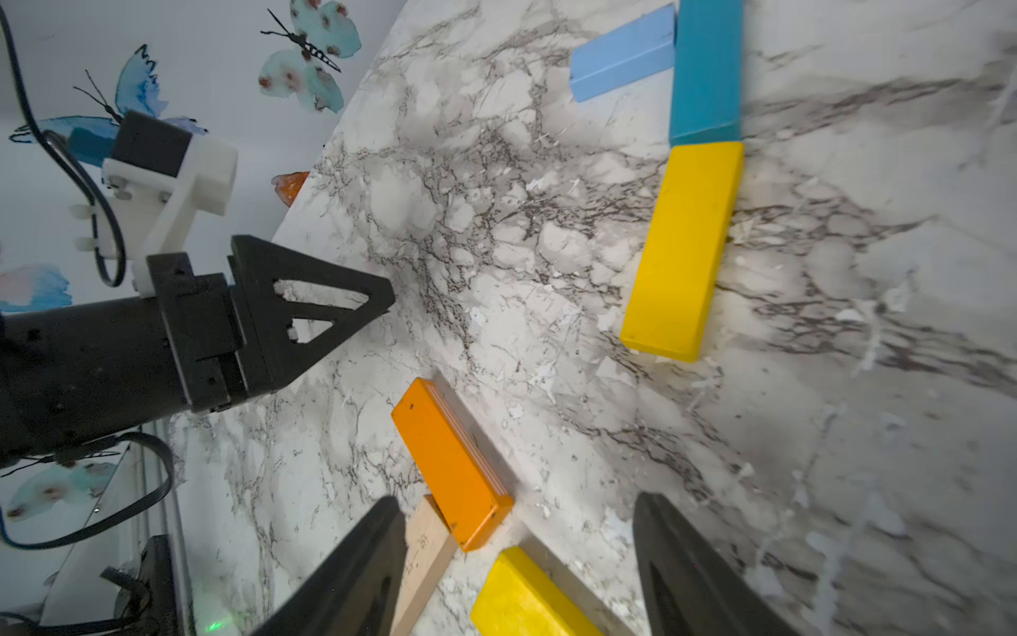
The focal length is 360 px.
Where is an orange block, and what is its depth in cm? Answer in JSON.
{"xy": [471, 495], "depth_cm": 16.9}
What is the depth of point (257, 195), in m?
0.464
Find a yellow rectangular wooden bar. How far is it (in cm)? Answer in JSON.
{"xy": [672, 292], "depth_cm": 14.7}
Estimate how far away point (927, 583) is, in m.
0.100
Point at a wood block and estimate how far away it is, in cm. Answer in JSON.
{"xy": [432, 544], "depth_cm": 17.3}
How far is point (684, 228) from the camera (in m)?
0.152
